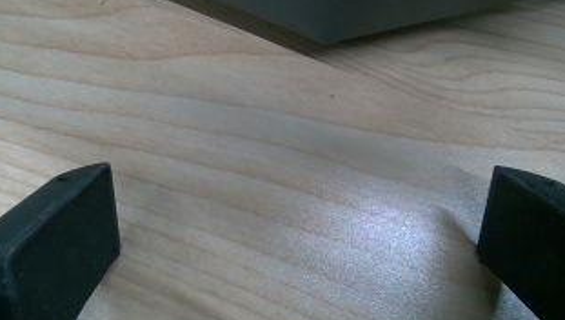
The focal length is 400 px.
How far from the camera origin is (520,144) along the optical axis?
0.100m

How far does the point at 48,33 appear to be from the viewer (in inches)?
4.25

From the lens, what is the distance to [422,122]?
3.98 inches

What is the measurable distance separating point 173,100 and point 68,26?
4.2cm

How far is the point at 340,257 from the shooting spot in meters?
0.085

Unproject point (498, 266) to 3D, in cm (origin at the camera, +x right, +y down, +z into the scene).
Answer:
(4.2, 2.1, 7.9)

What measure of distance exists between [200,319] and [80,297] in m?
0.024

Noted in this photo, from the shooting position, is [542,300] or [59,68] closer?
[542,300]

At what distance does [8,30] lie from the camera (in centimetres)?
10.8

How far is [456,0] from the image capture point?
101 mm

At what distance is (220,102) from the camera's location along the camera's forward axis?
10.0cm

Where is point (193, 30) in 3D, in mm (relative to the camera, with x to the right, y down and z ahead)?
(-25, -37, 111)

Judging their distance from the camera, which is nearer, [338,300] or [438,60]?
[338,300]

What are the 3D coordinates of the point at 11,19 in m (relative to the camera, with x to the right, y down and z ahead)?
(-0.079, -0.041, 0.110)

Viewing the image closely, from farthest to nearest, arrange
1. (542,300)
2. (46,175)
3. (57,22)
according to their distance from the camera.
(57,22)
(46,175)
(542,300)

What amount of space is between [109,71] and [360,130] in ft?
0.221

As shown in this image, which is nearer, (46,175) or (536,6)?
(46,175)

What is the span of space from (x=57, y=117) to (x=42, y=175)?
0.016 metres

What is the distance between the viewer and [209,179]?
0.091 meters

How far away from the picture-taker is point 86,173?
6.6 centimetres

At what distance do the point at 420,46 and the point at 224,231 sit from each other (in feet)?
0.246

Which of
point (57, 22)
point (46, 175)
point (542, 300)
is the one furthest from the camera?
point (57, 22)
